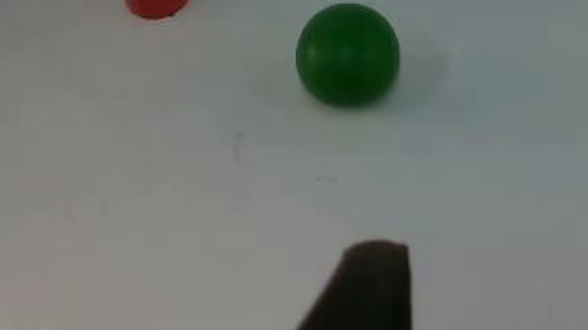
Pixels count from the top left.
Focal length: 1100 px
the green ball, width
Use millimeters. Reply in plain English. The green ball is roughly 42 mm across.
Tell me the distance from the camera to the green ball. Use millimeters. Reply in plain English. The green ball is at a depth of 450 mm.
